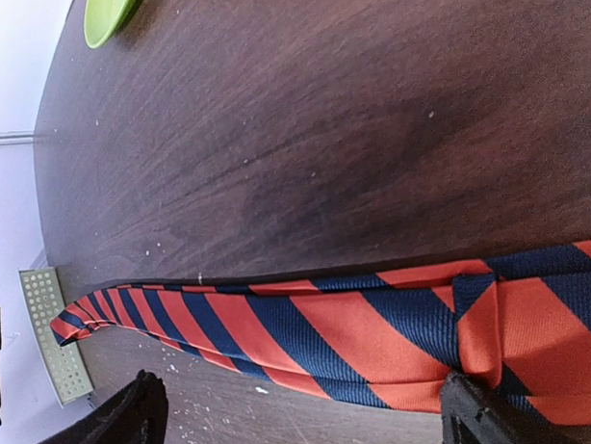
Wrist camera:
Q: Quick one: depth of point column 486, row 19, in centimetres? No need to be exact.
A: 7
Q: Which is the more faraway one, point column 281, row 22 or point column 568, row 143?
A: point column 281, row 22
Q: Is point column 272, row 57 more in the foreground than point column 115, row 230?
A: Yep.
